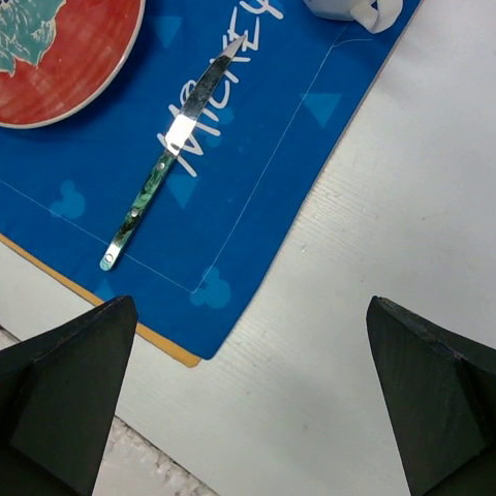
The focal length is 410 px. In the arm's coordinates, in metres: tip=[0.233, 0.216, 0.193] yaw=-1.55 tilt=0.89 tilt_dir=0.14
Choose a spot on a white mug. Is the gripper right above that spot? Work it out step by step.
White mug: at (377, 20)
Going straight down, the gripper lands at: (285, 278)
Gap right in the image ≈ 0.064 m
Gap up in the image ≈ 0.165 m
Image right, in the arm's axes = (cos(yaw), sin(yaw)) = (cos(-1.55), sin(-1.55)) = (0.021, -1.000)
Image up, in the arm's axes = (-sin(yaw), cos(yaw)) = (1.000, 0.021)
Move = gap right × image right + gap up × image up = 0.064 × (0.021, -1.000) + 0.165 × (1.000, 0.021) = (0.166, -0.061) m
Goal = tip + move = (0.233, 0.216) + (0.166, -0.061) = (0.399, 0.155) m
Distance to move = √(0.166² + (-0.061)²) = 0.177 m
Lined up (within 0.02 m)? 0.177 ≥ 0.02, so no
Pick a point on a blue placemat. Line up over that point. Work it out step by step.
Blue placemat: at (56, 186)
Going straight down, the gripper lands at: (285, 278)
Gap right in the image ≈ -0.207 m
Gap up in the image ≈ 0.083 m
Image right, in the arm's axes = (cos(yaw), sin(yaw)) = (cos(-1.55), sin(-1.55)) = (0.021, -1.000)
Image up, in the arm's axes = (-sin(yaw), cos(yaw)) = (1.000, 0.021)
Move = gap right × image right + gap up × image up = -0.207 × (0.021, -1.000) + 0.083 × (1.000, 0.021) = (0.079, 0.209) m
Goal = tip + move = (0.233, 0.216) + (0.079, 0.209) = (0.312, 0.425) m
Distance to move = √(0.079² + 0.209²) = 0.223 m
Lined up already (within 0.02 m)? 0.223 ≥ 0.02, so no
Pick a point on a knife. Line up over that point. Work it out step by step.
Knife: at (184, 124)
Going straight down, the gripper lands at: (285, 278)
Gap right in the image ≈ -0.085 m
Gap up in the image ≈ 0.133 m
Image right, in the arm's axes = (cos(yaw), sin(yaw)) = (cos(-1.55), sin(-1.55)) = (0.021, -1.000)
Image up, in the arm's axes = (-sin(yaw), cos(yaw)) = (1.000, 0.021)
Move = gap right × image right + gap up × image up = -0.085 × (0.021, -1.000) + 0.133 × (1.000, 0.021) = (0.131, 0.088) m
Goal = tip + move = (0.233, 0.216) + (0.131, 0.088) = (0.364, 0.304) m
Distance to move = √(0.131² + 0.088²) = 0.158 m
Lined up already (within 0.02 m)? 0.158 ≥ 0.02, so no
